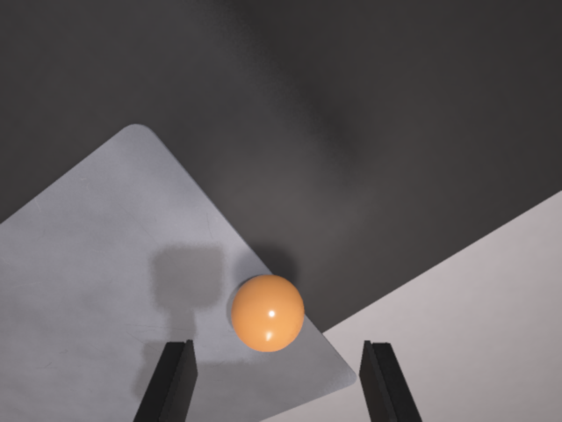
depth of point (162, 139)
15.5 cm
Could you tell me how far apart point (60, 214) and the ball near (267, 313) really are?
13.0 cm
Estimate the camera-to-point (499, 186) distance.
16.9 cm
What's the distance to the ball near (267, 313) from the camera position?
15.8 cm
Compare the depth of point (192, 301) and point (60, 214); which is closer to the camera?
point (60, 214)
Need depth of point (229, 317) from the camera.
21.0 cm
